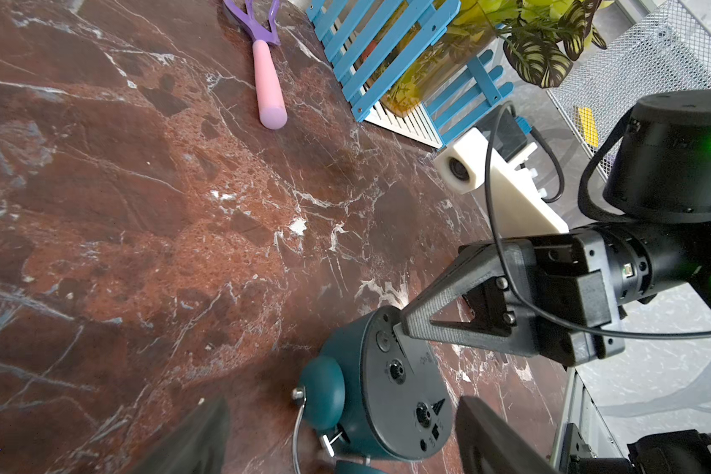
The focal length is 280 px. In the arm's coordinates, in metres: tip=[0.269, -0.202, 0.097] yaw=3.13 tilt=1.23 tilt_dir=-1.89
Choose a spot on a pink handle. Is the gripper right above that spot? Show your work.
Pink handle: pixel (268, 87)
Where the gripper would land: (234, 437)
Error right in the picture: about -0.039 m (as if seen from straight overhead; perspective puts the point's pixel right of the landing spot)
Error up in the picture: about 0.262 m
Picture right, in the arm's axes = (cos(yaw), sin(yaw)) = (cos(3.13), sin(3.13)) = (-1.000, 0.012)
Picture up, in the arm's axes = (-sin(yaw), cos(yaw)) = (-0.012, -1.000)
Move = error right * picture right + error up * picture up = -0.039 * (-1.000, 0.012) + 0.262 * (-0.012, -1.000) = (0.036, -0.262) m
Goal = tip + move = (0.269, -0.202) + (0.036, -0.262) = (0.305, -0.464) m
Distance to move = sqrt(0.036^2 + (-0.262)^2) = 0.264 m
Lined up (within 0.02 m)? 0.264 >= 0.02, so no
